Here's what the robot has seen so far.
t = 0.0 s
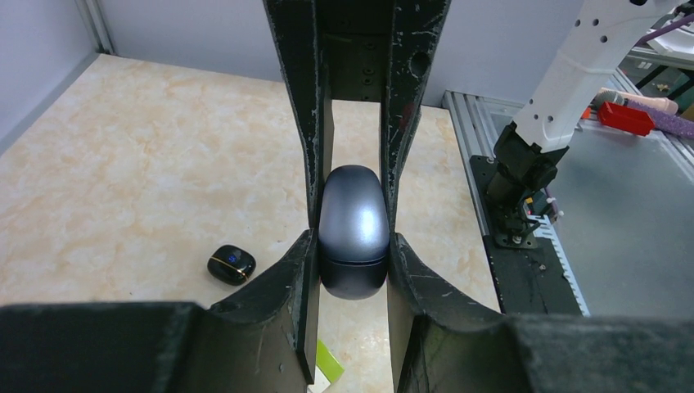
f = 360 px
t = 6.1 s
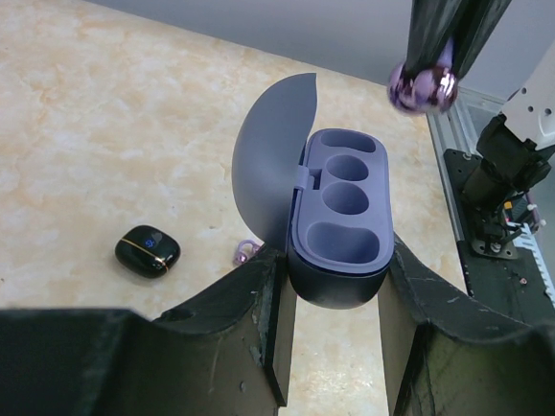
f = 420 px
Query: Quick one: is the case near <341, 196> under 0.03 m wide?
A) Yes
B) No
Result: B) No
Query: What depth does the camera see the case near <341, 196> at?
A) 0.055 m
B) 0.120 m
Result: B) 0.120 m
